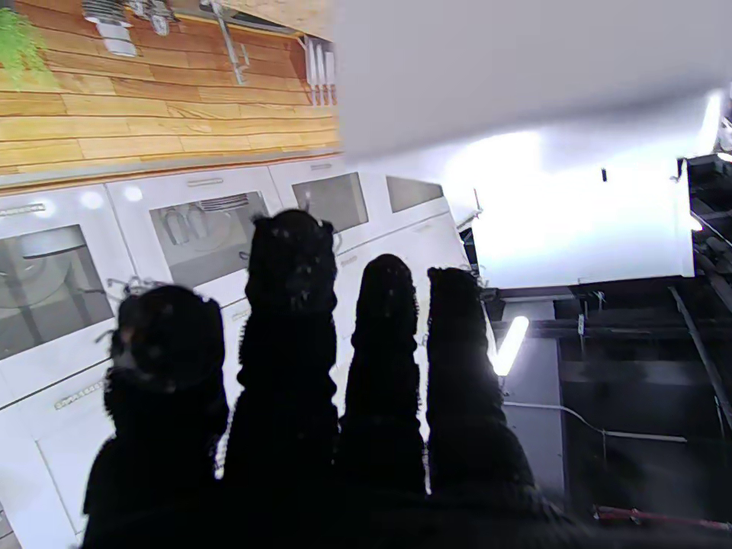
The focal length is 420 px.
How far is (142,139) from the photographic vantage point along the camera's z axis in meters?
0.563

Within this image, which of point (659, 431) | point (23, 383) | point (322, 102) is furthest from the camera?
point (659, 431)

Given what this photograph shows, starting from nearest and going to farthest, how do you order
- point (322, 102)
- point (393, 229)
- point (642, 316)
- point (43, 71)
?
point (43, 71) → point (322, 102) → point (393, 229) → point (642, 316)

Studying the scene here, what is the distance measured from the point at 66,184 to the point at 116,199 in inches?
2.25

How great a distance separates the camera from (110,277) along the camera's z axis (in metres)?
0.506

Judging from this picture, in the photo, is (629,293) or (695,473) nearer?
(695,473)

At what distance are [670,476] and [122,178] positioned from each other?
3741 mm

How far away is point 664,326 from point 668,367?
0.511 metres

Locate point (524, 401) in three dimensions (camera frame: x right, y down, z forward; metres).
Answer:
(1.419, 1.137, 3.811)

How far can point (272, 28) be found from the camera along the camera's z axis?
0.808 meters

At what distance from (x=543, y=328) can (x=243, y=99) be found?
174.04 inches

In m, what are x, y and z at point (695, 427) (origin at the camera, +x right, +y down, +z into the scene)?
(2.435, 1.135, 3.189)

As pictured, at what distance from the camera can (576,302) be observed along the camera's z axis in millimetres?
4695

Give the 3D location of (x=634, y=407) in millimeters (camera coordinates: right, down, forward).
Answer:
(2158, 1074, 3462)

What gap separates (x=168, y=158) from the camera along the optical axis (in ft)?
1.944

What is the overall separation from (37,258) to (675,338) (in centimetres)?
472.4

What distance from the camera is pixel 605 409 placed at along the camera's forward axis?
3518 millimetres

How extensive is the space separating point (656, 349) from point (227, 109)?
4.436m

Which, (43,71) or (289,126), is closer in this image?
(43,71)

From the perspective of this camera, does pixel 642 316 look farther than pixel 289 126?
Yes

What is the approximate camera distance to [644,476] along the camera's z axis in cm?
305.8

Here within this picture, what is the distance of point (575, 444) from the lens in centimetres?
334.8

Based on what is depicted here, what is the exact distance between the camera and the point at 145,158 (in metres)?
0.563
